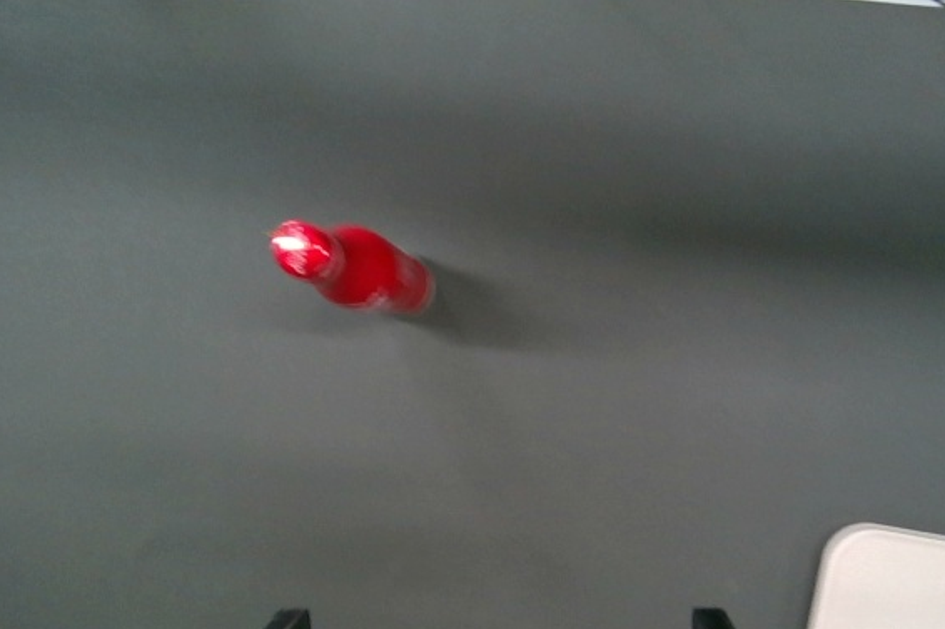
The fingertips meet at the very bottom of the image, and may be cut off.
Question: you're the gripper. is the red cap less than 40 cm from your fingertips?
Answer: yes

